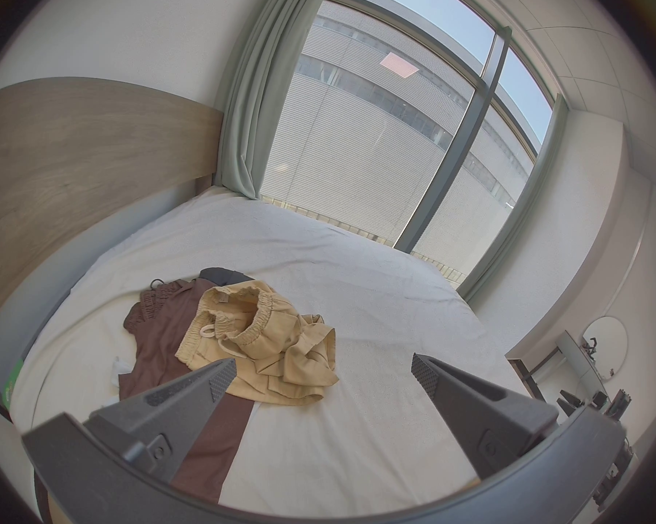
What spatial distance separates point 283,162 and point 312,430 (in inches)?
55.46

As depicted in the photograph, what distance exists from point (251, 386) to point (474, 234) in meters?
2.194

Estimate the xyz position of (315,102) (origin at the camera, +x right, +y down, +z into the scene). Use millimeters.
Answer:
(-74, -1069, 1038)

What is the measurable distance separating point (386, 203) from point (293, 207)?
75.1 cm

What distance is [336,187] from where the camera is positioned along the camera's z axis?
4.520 ft

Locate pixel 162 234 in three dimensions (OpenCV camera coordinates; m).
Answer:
(-0.572, -0.098, 0.516)

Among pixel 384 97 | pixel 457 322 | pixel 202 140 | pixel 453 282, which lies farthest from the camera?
pixel 453 282

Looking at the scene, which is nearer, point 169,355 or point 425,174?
point 169,355

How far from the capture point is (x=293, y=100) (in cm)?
100.4

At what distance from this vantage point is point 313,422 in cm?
30.4

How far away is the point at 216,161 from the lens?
3.295ft

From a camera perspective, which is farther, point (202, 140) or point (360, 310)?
point (202, 140)

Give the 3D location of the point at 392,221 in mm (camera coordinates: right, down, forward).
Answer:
(564, -357, 1591)

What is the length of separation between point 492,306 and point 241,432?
7.730 ft

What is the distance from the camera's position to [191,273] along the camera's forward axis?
457mm

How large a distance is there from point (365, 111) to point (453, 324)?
1.460 metres

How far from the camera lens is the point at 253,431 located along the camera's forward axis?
0.245 metres

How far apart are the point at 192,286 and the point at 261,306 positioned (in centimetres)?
21.0

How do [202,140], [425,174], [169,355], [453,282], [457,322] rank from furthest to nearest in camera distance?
[453,282] > [425,174] > [457,322] > [202,140] > [169,355]

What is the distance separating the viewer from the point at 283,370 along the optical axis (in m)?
0.351

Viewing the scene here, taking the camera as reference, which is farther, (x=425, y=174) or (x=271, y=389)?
(x=425, y=174)

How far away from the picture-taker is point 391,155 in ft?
4.267

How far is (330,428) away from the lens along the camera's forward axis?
303 mm
